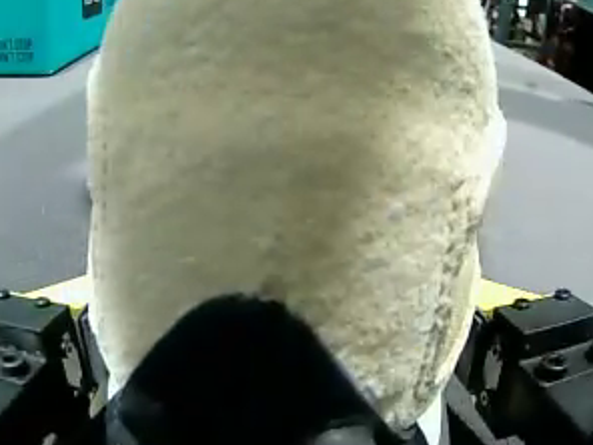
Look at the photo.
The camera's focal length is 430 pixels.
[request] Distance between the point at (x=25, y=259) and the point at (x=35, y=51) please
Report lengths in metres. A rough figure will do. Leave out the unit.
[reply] 0.28
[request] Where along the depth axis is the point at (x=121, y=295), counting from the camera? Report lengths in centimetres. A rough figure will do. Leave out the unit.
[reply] 7
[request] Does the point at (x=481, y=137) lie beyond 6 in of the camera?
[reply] No.
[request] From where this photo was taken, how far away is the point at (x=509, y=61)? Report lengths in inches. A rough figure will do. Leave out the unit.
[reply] 22
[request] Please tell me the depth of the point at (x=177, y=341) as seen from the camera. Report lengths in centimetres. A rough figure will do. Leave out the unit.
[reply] 6
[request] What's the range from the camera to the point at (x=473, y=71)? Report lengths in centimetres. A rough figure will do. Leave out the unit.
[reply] 6
